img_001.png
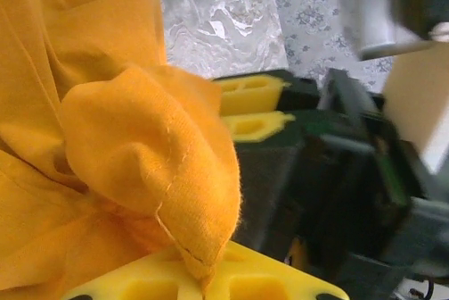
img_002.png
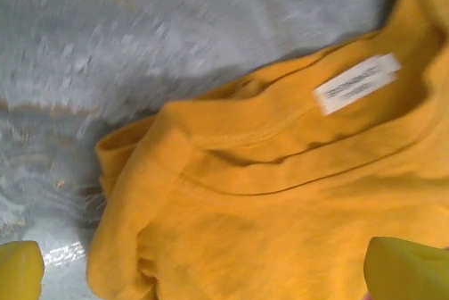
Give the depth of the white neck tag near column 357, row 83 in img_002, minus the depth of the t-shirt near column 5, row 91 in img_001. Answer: 0.029 meters.
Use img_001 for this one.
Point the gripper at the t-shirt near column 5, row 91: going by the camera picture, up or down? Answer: Up.
